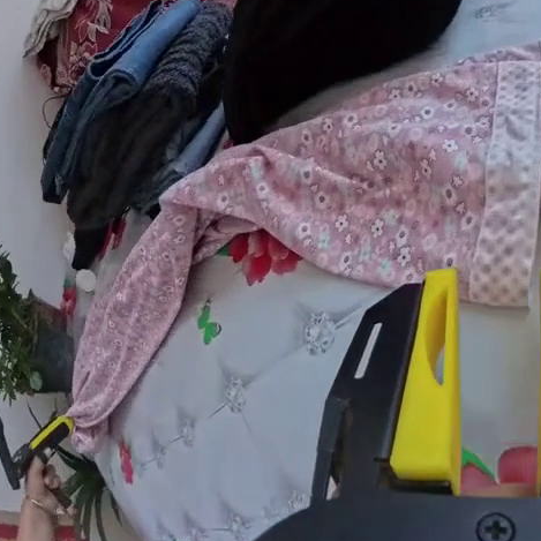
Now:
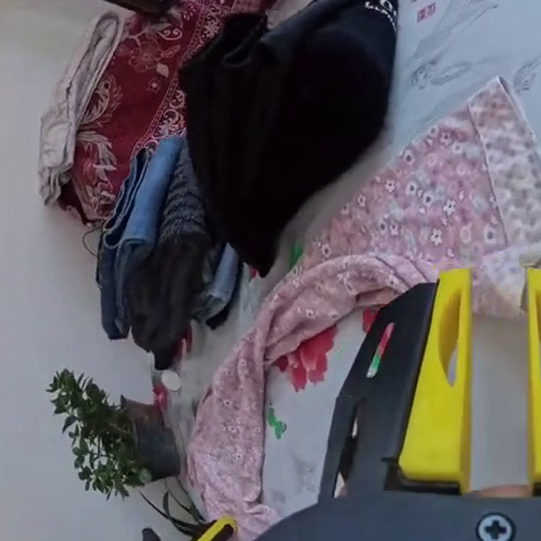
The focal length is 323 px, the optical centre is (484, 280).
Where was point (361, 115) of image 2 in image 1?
[423, 22]
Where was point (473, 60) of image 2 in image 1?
out of view
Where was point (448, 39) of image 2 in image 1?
out of view
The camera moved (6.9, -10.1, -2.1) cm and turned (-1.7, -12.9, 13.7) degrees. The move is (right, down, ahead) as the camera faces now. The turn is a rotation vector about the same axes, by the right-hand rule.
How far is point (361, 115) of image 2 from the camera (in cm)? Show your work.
In image 1: (423, 22)
Lens distortion: too large to triangulate
Depth ≈ 32.9 cm
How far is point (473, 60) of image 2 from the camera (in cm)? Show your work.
In image 1: out of view, so can't triangulate
Depth ≈ 30.3 cm
